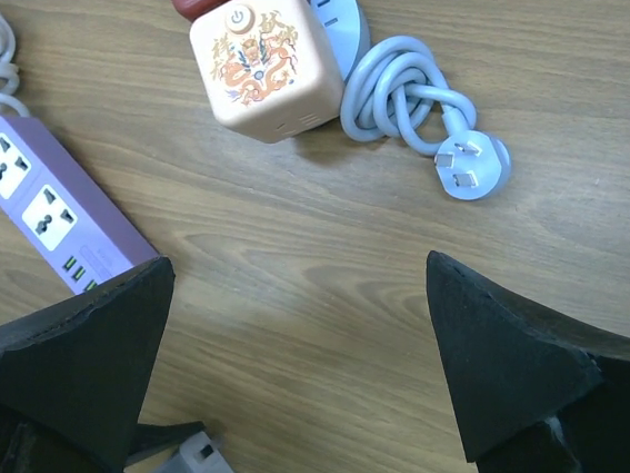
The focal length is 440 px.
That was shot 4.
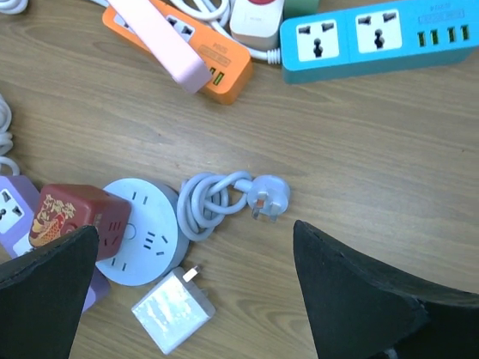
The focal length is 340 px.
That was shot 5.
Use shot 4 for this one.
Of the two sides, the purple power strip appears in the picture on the left.
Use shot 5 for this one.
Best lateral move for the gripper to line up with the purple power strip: left.
